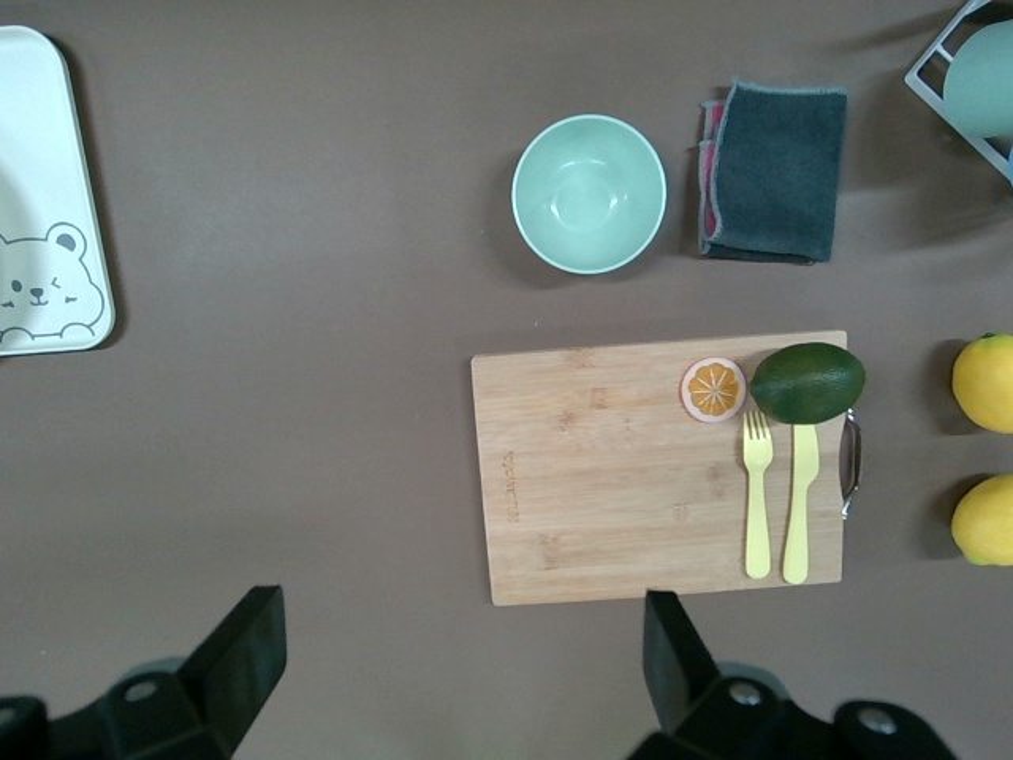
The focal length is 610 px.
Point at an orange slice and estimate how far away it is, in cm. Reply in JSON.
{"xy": [716, 380], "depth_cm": 53.1}
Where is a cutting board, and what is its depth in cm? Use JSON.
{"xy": [613, 494], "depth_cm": 55.5}
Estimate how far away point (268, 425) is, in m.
0.565
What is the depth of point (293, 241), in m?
0.536
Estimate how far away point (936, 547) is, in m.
0.573
